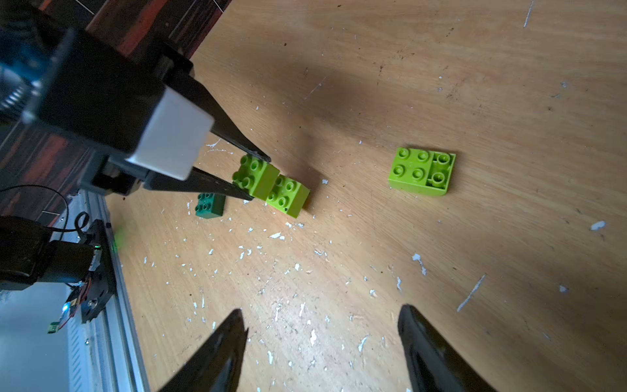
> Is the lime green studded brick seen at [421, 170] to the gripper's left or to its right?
right
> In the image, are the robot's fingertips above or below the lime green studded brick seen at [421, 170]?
below
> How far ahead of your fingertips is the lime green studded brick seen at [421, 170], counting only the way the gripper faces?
roughly 4.4 in
